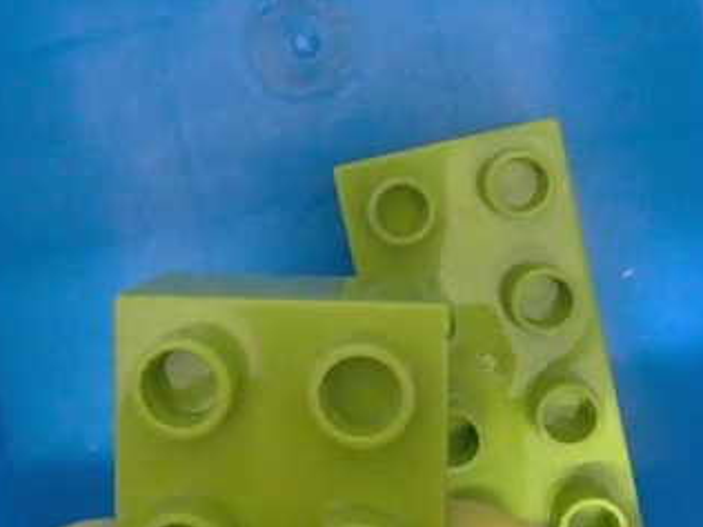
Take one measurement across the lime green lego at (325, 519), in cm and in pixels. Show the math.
Real span ≈ 3.0 cm
Edge pixels: (117, 518), (446, 521)
Apparent span = √((446 − 117)² + (521 − 518)²) = 329 px
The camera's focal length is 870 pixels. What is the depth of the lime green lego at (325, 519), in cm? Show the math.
Distance from the camera = focal length × real span ÷ apparent span = 870 × 3.0 ÷ 329 = 7.9 cm
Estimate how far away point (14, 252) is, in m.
0.145
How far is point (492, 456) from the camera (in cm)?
12.1
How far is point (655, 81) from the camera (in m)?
0.133
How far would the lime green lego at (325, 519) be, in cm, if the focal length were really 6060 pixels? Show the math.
Distance from the camera = focal length × real span ÷ apparent span = 6060 × 3.0 ÷ 329 = 55.3 cm
